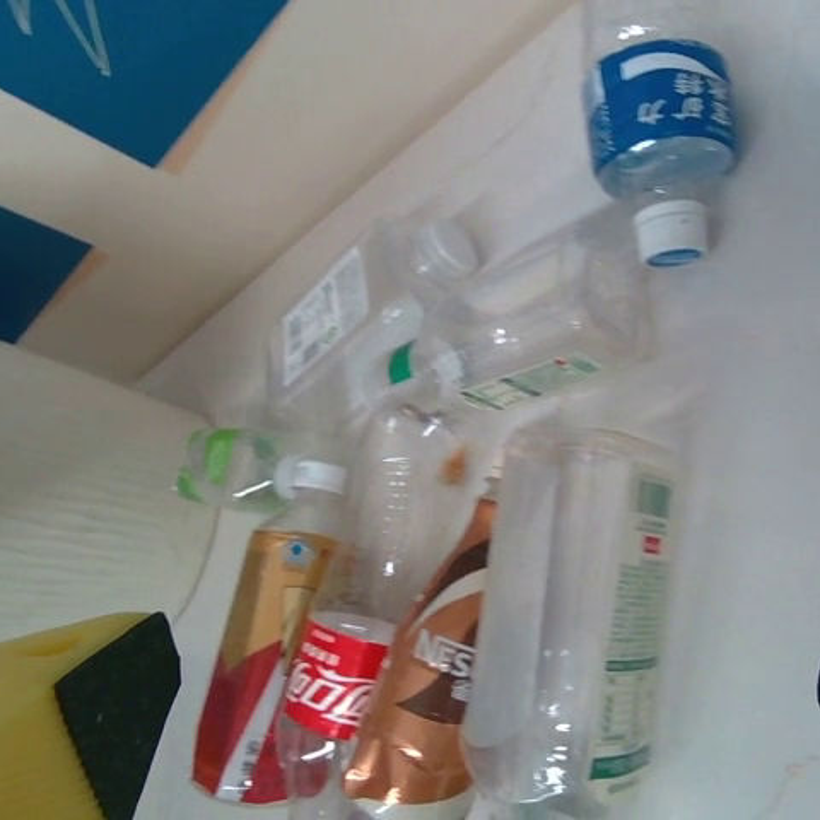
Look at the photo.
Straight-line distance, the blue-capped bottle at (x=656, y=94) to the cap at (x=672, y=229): 5.6 cm.
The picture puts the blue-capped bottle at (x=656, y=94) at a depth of 28.0 cm.
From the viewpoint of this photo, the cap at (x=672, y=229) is 29.1 cm away.
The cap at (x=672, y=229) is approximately 3.0 cm in width.
